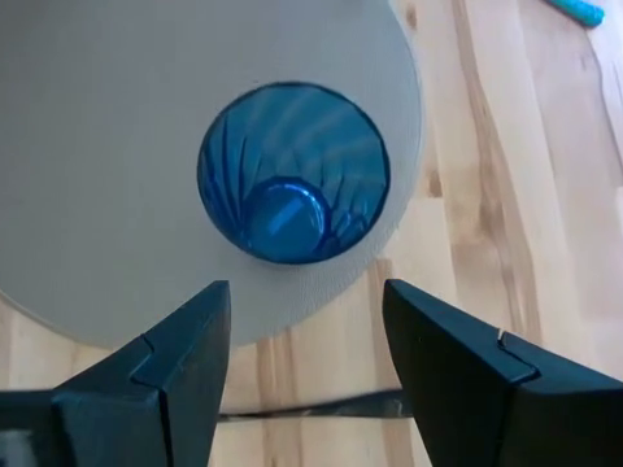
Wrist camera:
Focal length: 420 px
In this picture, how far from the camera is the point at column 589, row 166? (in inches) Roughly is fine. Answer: I'd estimate 13 in.
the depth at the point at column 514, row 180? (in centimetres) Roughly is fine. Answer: The camera is 33 cm from the point at column 514, row 180.
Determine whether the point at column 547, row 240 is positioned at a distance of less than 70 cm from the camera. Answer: yes
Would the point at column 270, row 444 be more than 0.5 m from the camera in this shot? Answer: no
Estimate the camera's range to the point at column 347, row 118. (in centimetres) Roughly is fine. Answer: The camera is 21 cm from the point at column 347, row 118.
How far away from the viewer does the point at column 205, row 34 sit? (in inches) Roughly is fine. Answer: 13 in from the camera.
